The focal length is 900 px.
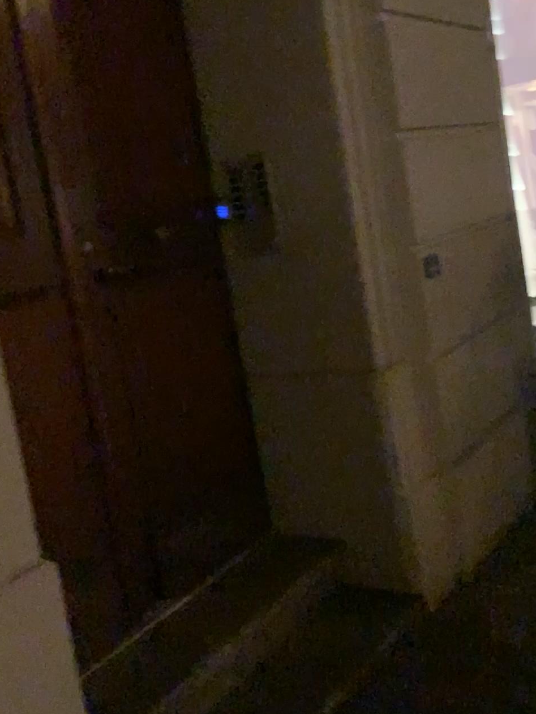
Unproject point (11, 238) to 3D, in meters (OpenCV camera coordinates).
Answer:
(-0.65, -0.30, 2.29)

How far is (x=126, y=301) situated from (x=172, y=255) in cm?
27

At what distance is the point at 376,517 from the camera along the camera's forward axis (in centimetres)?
296

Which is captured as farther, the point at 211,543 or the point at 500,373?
the point at 500,373

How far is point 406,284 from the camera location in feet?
9.59

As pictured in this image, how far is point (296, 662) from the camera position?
2633mm

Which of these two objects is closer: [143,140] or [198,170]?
[143,140]

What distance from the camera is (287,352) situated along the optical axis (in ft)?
9.96

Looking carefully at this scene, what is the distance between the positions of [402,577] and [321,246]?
110 cm

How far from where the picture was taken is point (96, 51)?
2569 mm

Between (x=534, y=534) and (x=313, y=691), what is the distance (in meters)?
1.24

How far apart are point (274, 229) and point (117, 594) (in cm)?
123

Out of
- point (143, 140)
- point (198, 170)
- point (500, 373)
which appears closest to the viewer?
point (143, 140)

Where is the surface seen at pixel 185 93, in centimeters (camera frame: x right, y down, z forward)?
(-27, -87, 292)

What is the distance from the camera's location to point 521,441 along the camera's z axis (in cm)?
362

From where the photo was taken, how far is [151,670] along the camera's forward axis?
7.97 ft

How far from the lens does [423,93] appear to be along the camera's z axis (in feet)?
9.91

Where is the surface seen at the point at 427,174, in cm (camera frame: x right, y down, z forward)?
(54, -62, 303)

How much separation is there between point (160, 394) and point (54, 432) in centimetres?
43

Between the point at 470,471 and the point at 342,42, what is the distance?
1515mm

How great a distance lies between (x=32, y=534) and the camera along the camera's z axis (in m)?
2.01

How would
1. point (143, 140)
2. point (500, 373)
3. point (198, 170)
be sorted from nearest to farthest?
point (143, 140)
point (198, 170)
point (500, 373)
